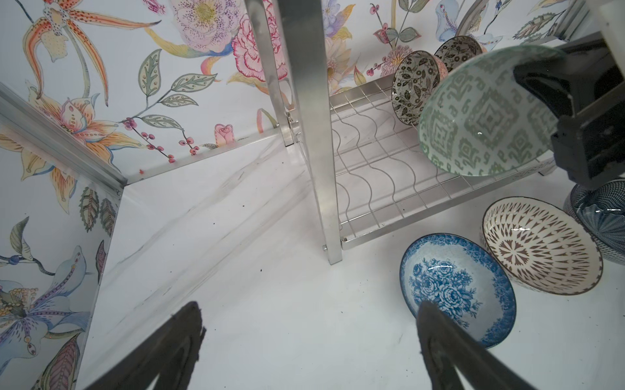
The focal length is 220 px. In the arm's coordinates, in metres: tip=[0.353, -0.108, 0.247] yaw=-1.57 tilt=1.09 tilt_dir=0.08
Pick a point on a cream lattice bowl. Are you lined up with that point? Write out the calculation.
Cream lattice bowl: at (543, 248)
Going straight down, the gripper lands at: (335, 343)
Gap right in the picture ≈ 0.285 m
Gap up in the picture ≈ 0.092 m
Picture right, in the arm's axes = (cos(yaw), sin(yaw)) = (cos(-1.57), sin(-1.57)) = (0.001, -1.000)
Picture up, in the arm's axes = (-sin(yaw), cos(yaw)) = (1.000, 0.001)
Move = gap right × picture right + gap up × picture up = 0.285 × (0.001, -1.000) + 0.092 × (1.000, 0.001) = (0.092, -0.285) m
Goal = tip + move = (0.353, -0.108) + (0.092, -0.285) = (0.445, -0.393) m
Distance to move = √(0.092² + (-0.285)²) = 0.299 m
Lined up (within 0.02 m)? 0.299 ≥ 0.02, so no
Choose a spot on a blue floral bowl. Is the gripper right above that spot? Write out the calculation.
Blue floral bowl: at (450, 274)
Going straight down, the gripper lands at: (335, 343)
Gap right in the picture ≈ 0.162 m
Gap up in the picture ≈ 0.070 m
Picture right, in the arm's axes = (cos(yaw), sin(yaw)) = (cos(-1.57), sin(-1.57)) = (0.001, -1.000)
Picture up, in the arm's axes = (-sin(yaw), cos(yaw)) = (1.000, 0.001)
Move = gap right × picture right + gap up × picture up = 0.162 × (0.001, -1.000) + 0.070 × (1.000, 0.001) = (0.070, -0.162) m
Goal = tip + move = (0.353, -0.108) + (0.070, -0.162) = (0.423, -0.270) m
Distance to move = √(0.070² + (-0.162)²) = 0.176 m
Lined up (within 0.02 m)? 0.176 ≥ 0.02, so no
